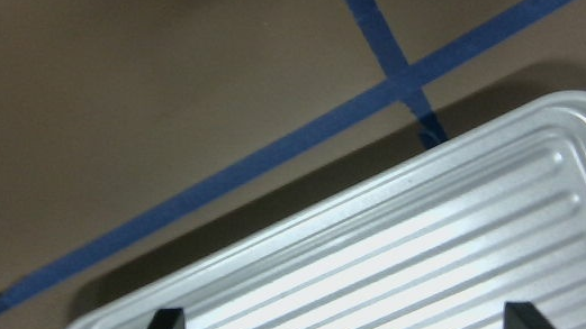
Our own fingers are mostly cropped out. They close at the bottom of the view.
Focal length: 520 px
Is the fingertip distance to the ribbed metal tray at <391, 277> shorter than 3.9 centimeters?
no
